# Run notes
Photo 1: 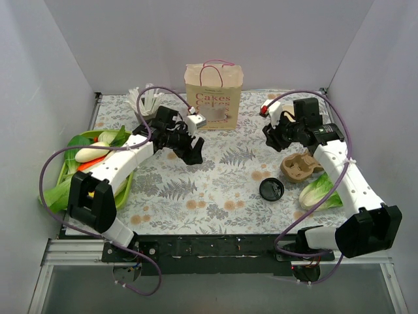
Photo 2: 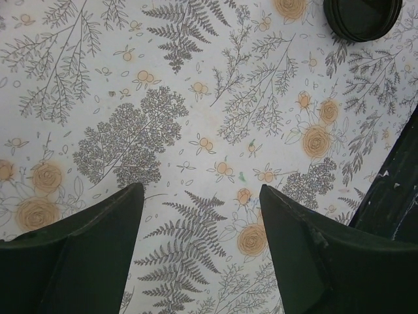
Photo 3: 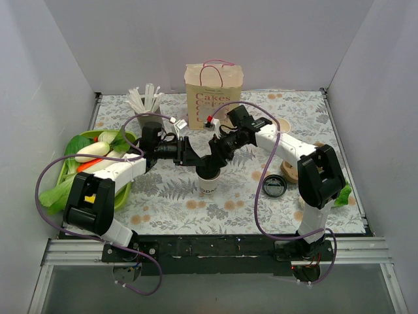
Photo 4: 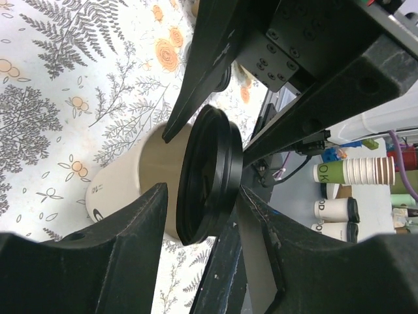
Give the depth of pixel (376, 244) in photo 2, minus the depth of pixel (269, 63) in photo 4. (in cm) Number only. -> -9.4
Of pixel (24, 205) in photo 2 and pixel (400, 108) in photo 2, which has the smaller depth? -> pixel (24, 205) in photo 2
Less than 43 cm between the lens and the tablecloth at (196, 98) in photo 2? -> yes
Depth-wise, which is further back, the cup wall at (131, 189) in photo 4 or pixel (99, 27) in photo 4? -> pixel (99, 27) in photo 4
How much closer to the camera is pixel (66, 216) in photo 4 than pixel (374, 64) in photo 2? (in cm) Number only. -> 11.3
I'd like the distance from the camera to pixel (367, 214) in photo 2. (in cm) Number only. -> 35.4
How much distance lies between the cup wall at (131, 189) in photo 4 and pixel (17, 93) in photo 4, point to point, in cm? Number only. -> 12.9
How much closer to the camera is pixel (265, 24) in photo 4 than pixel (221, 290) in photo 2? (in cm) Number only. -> 16.9
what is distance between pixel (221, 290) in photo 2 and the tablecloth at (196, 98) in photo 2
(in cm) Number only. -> 22.9
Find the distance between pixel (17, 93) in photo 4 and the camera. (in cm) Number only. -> 20.2
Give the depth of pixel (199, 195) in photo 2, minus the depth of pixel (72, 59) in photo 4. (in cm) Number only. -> 5.2
